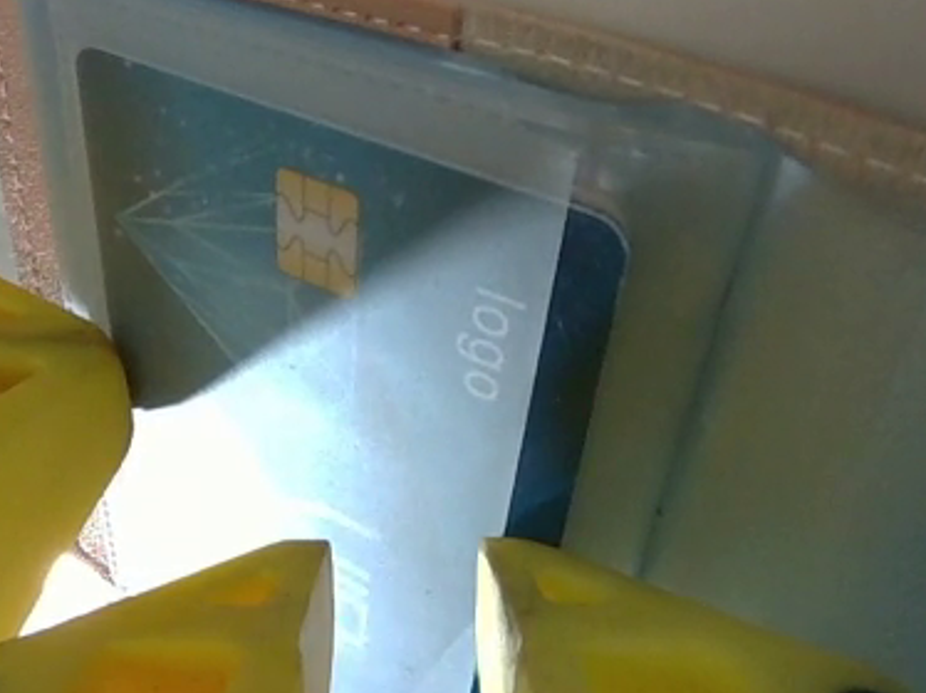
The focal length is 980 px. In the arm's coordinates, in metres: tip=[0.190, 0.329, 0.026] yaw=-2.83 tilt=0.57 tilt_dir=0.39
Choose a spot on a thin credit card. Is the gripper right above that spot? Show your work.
Thin credit card: pixel (362, 327)
Where the gripper would land: (445, 540)
Offset right in the image ≈ -0.009 m
Offset up in the image ≈ 0.023 m
Image right, in the arm's axes = (cos(yaw), sin(yaw)) = (cos(-2.83), sin(-2.83)) = (-0.952, -0.307)
Image up, in the arm's axes = (-sin(yaw), cos(yaw)) = (0.307, -0.952)
Move = offset right · image right + offset up · image up = -0.009 · (-0.952, -0.307) + 0.023 · (0.307, -0.952) = (0.016, -0.019) m
Target = tip + move = (0.190, 0.329) + (0.016, -0.019) = (0.206, 0.310) m
Length of the move = √(0.016² + (-0.019)²) = 0.025 m
Lined up (within 0.02 m)? 0.025 ≥ 0.02, so no
